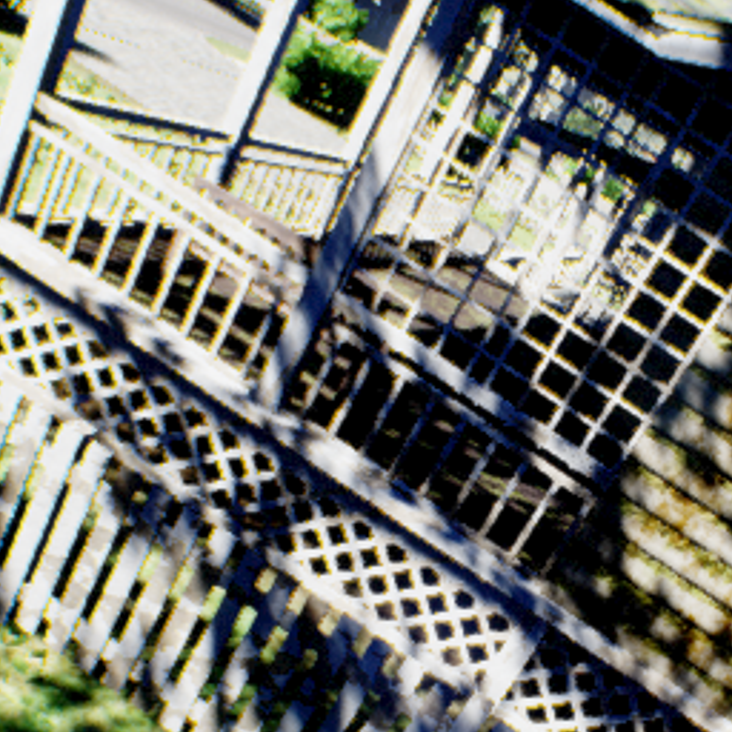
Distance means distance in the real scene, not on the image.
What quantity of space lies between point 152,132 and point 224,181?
325 inches

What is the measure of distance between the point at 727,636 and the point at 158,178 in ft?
16.6

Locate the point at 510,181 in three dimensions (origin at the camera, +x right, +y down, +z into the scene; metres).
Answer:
(5.09, -6.10, 31.86)

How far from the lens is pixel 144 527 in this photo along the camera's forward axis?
16.5 feet

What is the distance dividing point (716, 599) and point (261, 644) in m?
2.97

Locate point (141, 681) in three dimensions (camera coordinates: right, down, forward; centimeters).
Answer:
(-118, 175, 519)

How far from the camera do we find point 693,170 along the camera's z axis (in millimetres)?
35174

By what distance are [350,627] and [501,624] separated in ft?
11.6

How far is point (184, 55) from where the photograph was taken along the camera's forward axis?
2648cm

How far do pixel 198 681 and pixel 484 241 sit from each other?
70.4ft

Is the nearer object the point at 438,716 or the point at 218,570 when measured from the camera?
the point at 438,716

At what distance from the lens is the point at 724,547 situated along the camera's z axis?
18.4 feet

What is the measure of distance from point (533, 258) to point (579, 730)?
3404mm

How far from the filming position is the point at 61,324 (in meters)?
9.10

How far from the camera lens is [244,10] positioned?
47.9 meters

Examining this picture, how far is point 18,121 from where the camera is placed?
24.5ft

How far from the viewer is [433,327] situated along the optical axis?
11350 millimetres

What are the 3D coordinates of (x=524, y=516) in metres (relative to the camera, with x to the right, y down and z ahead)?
(1.34, 1.26, 7.52)

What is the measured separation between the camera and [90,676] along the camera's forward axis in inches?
213
